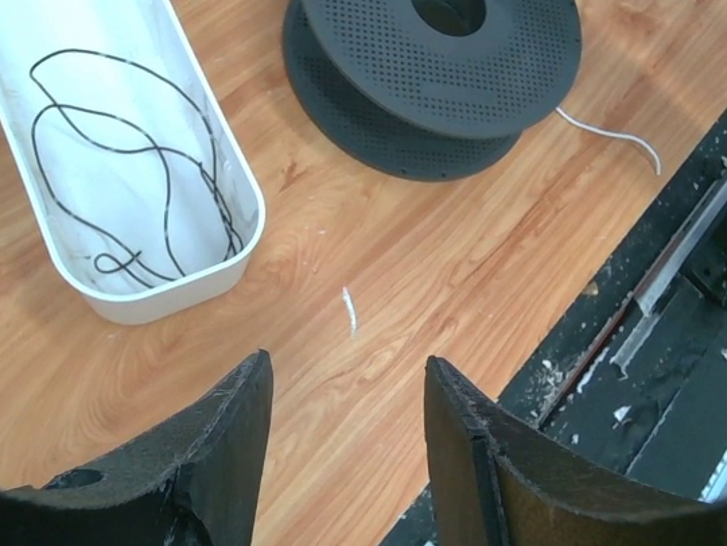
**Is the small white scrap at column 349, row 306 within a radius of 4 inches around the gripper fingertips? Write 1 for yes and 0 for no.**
0

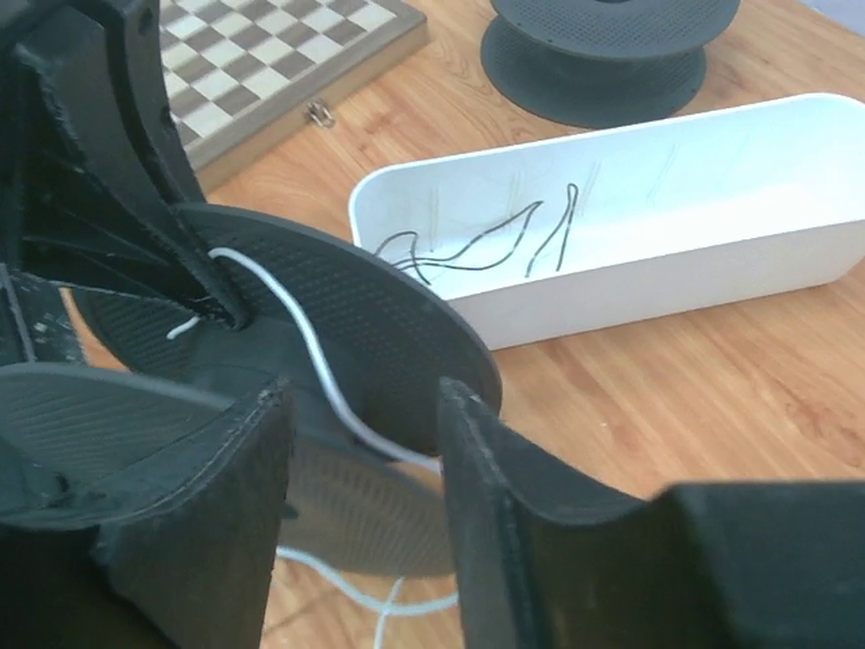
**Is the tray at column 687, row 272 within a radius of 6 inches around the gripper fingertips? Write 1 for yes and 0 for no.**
0

